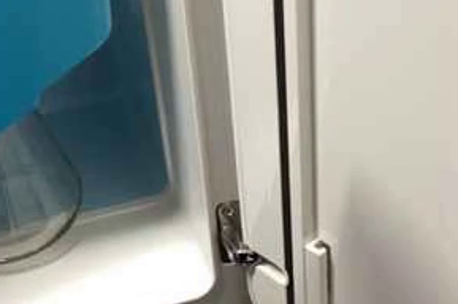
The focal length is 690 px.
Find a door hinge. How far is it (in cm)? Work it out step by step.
Pixel: (235, 252)
Opposite edges: (219, 203), (244, 265)
Size in pixels = √((244 - 219)² + (265 - 203)²) = 67 px
Physical size ≈ 2.9 cm
Distance = focal length · physical size / size in pixels = 690 · 2.9 / 67 = 29.9 cm
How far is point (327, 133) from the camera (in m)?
0.25
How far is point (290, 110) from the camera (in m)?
0.25
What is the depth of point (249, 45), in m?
0.26
